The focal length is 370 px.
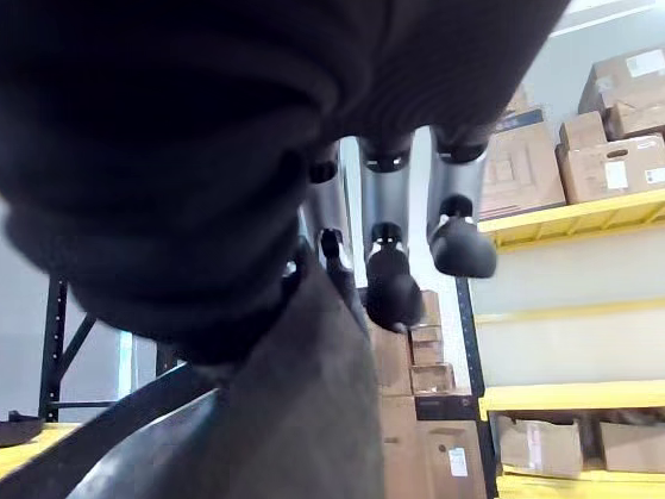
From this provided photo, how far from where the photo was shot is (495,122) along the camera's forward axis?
0.104 meters

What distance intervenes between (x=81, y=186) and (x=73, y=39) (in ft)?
0.069

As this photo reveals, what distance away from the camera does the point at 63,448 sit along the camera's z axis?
9.9 centimetres

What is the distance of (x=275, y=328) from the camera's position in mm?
88

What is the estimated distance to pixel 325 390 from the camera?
0.283 feet

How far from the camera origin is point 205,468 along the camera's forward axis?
67mm

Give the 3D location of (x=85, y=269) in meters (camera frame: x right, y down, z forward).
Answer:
(-0.047, 0.004, 0.070)

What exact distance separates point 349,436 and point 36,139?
81 millimetres

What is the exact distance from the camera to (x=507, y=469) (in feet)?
3.759

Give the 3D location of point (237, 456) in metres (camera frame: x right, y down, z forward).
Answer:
(-0.018, 0.040, 0.070)

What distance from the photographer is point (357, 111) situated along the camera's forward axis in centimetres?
8.7

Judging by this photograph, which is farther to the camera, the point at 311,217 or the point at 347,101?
the point at 311,217

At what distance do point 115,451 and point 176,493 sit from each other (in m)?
0.019

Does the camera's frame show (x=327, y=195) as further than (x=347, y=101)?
Yes

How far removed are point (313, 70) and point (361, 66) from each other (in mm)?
12

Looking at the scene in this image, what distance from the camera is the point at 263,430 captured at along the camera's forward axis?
74 mm

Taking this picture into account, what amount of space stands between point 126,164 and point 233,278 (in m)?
0.029

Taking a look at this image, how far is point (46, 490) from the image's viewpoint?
89 mm

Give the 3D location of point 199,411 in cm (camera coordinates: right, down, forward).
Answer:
(-2.7, 3.3, 7.4)

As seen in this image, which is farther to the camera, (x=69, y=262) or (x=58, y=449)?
(x=58, y=449)

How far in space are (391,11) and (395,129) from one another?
3.2 centimetres
